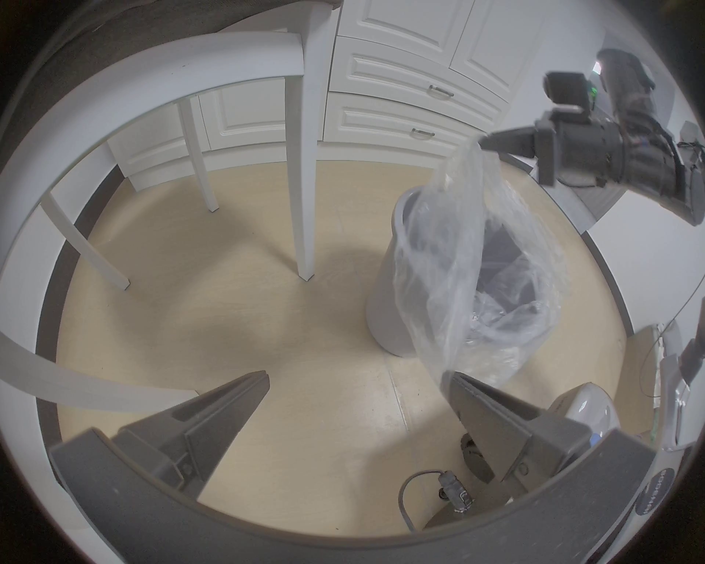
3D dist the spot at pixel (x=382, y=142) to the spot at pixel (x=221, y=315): 78.7 cm
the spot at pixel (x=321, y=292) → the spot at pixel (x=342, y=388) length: 19.4 cm
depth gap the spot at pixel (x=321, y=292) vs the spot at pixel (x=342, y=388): 8.7 cm
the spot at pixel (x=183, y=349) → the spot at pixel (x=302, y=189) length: 37.2 cm
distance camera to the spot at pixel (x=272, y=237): 44.6 cm
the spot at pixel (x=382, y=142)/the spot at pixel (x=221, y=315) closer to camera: the spot at pixel (x=221, y=315)
